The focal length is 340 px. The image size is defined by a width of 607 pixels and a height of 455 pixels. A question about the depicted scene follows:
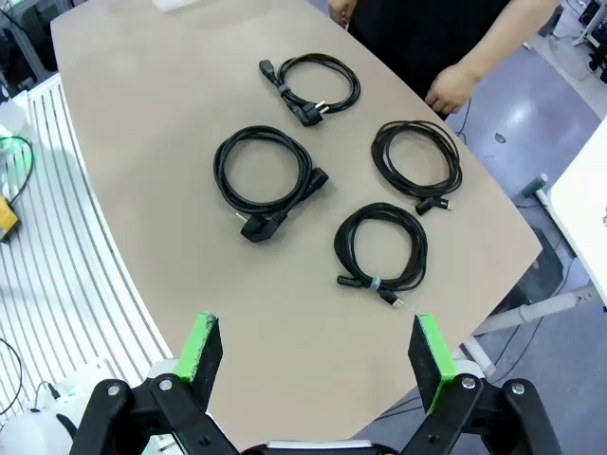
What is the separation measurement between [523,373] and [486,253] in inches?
47.87

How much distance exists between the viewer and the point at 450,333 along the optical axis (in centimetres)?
45.4

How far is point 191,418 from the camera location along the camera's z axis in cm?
7.7

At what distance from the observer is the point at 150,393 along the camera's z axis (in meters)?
0.09

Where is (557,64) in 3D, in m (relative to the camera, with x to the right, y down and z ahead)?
(2.373, -1.613, 2.299)

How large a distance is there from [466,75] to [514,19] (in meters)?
0.16

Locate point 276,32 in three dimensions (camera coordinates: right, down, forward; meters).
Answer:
(-0.060, -0.436, 0.645)

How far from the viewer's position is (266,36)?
63.6cm

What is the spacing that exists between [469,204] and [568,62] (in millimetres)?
3456

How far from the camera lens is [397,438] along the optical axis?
1.14 m

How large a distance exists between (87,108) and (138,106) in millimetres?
116

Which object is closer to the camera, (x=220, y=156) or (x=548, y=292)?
(x=220, y=156)

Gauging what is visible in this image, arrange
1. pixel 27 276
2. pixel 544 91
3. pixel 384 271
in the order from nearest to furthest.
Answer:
1. pixel 384 271
2. pixel 27 276
3. pixel 544 91

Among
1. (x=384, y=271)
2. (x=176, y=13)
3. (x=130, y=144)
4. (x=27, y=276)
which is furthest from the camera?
(x=176, y=13)

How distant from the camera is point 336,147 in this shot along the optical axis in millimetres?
546

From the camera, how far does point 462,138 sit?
5.705 feet

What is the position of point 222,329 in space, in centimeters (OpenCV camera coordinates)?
(-10.7, 12.1, 42.9)

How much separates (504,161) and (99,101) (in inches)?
76.77

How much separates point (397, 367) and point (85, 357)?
1.767 feet

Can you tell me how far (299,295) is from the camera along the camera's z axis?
455 millimetres

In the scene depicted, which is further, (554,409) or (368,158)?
(554,409)

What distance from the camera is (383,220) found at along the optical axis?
0.51m

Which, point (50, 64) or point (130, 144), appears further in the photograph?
point (50, 64)
